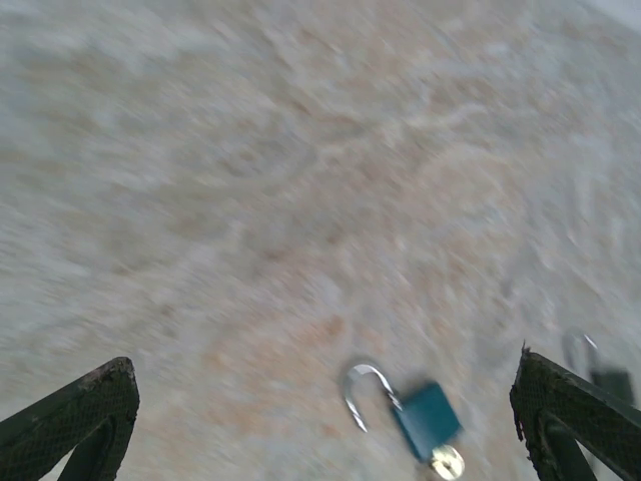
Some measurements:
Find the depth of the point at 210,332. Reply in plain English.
I'd say 232 millimetres.
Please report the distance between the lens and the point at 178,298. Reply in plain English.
Its depth is about 232 millimetres.
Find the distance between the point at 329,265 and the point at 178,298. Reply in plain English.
About 98 millimetres apart.
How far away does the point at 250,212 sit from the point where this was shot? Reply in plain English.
It's 258 millimetres away.
